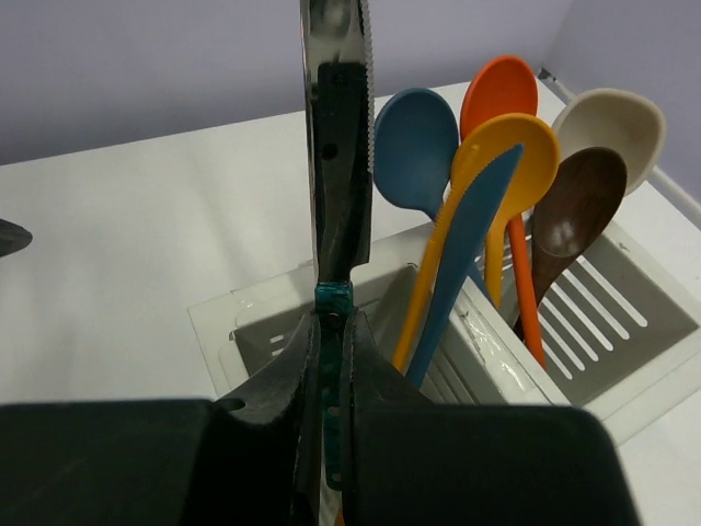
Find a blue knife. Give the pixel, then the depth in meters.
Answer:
(464, 248), 0.149 meters

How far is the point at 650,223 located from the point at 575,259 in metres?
0.265

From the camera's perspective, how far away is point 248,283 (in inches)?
12.17

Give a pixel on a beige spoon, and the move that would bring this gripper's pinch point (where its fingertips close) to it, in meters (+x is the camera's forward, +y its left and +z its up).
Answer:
(613, 119), offset (0.036, -0.118, 0.082)

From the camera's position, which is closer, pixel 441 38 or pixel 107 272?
pixel 107 272

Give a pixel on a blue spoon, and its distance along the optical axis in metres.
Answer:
(416, 133), 0.160 metres

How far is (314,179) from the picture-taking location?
11.3 cm

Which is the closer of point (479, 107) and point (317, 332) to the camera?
point (317, 332)

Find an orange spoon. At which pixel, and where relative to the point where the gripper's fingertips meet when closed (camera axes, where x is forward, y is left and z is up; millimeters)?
[498,92], offset (20, -62, 87)

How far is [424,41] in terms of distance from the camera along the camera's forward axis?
1.506 feet

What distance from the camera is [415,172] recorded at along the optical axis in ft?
0.539

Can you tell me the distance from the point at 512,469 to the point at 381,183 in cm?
13.7

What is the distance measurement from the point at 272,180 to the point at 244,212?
42 mm

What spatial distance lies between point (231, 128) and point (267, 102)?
59 mm

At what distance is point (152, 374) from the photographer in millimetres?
265

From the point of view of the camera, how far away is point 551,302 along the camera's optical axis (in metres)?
0.234

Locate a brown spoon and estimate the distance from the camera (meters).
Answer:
[575,214], 0.185 meters

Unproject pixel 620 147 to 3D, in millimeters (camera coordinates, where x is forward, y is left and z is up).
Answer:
(188, -117, 52)

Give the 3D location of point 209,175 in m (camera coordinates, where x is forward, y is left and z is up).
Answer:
(0.364, 0.121, 0.076)

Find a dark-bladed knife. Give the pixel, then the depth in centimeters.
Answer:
(335, 144), 10.8 centimeters

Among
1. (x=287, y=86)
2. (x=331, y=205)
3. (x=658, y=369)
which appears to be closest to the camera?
(x=331, y=205)

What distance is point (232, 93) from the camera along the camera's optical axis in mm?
415

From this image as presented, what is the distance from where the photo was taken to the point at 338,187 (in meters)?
0.114
